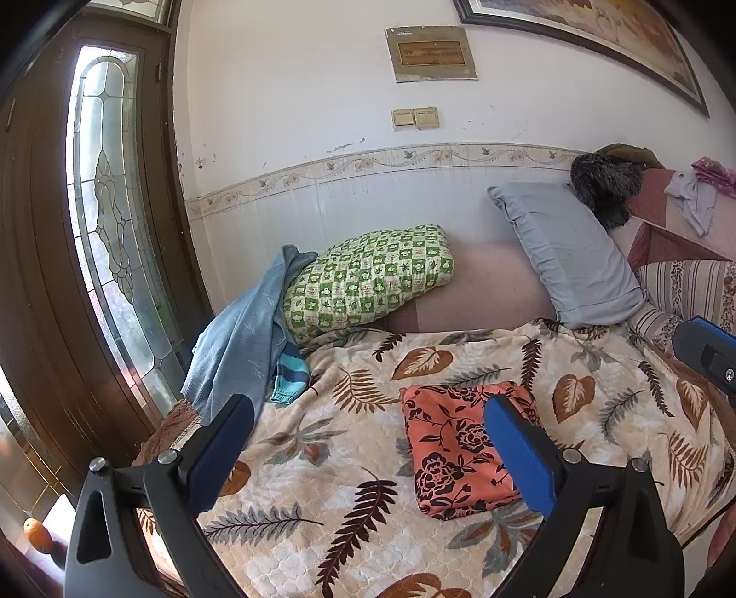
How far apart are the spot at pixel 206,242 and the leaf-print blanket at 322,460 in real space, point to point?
Around 117.8 cm.
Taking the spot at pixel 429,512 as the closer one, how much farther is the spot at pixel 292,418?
Around 24.3 cm.
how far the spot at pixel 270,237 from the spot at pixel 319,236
Around 22.4 cm.
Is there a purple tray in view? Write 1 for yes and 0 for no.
0
